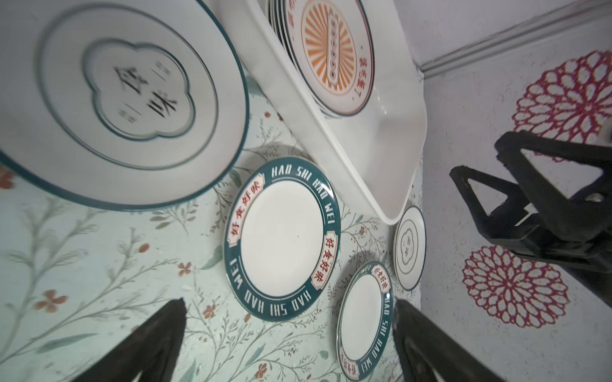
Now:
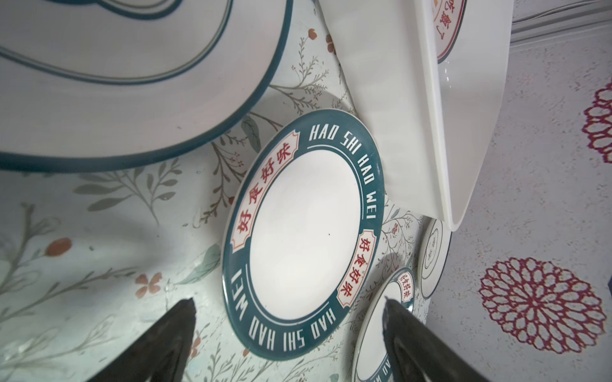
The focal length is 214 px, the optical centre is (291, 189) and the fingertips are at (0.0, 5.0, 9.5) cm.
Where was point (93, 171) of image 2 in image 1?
[157, 209]
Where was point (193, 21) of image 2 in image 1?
[198, 132]
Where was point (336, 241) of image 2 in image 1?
[304, 241]
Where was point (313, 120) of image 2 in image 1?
[272, 165]
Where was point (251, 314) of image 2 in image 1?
[245, 287]
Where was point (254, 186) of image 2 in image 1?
[239, 208]
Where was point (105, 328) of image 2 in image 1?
[165, 292]
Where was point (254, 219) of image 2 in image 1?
[241, 228]
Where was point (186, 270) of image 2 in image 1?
[204, 261]
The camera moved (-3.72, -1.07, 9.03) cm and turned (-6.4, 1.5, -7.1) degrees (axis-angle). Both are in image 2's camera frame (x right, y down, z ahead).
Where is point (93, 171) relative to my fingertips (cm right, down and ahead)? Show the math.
Match in image 1: (157, 209)
Lens distortion: small
Without the rotation = (157, 209) rotated by (6.4, -1.5, 7.1) degrees = (149, 168)
Shift in x = 149 - 93 = 56 px
Pixels from centre = 149 - 291 = -142 px
Depth = (focal length · move right - pixels from centre · move ahead) / shift = (214 · (-3.72) - (-142) · 9.03) / 56 = (-796.08 - (-1282.26)) / 56 = 486.18 / 56 = 8.7 cm
Right of the camera = (x - centre x) · depth / focal length = (93 - 291) · 8.7 / 214 = -8.0 cm
Down from the camera = (y - centre y) · depth / focal length = (171 - 189) · 8.7 / 214 = -0.7 cm
From the fingertips = (right, down, depth) - fingertips = (-8.0, -0.7, 8.7) - (0.0, 5.0, 9.5) = (-8.0, -5.7, -0.8) cm
Would closing now pinch that exact spot? no
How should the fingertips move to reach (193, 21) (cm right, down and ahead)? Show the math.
Match in image 1: (198, 132)
Lens distortion: small
Without the rotation = (198, 132) rotated by (6.4, -1.5, 7.1) degrees = (197, 92)
Shift in y = 92 - 21 = 71 px
Pixels from centre = 92 - 189 = -97 px
Depth = (focal length · move down - pixels from centre · move ahead) / shift = (214 · (-1.07) - (-97) · 9.03) / 71 = (-228.98 - (-875.91)) / 71 = 646.93 / 71 = 9.1 cm
Right of the camera ≈ -4.1 cm
Down from the camera ≈ -6.7 cm
From the fingertips = (right, down, depth) - fingertips = (-4.1, -6.7, 9.1) - (0.0, 5.0, 9.5) = (-4.1, -11.7, -0.4) cm
Would closing now pinch that exact spot? no
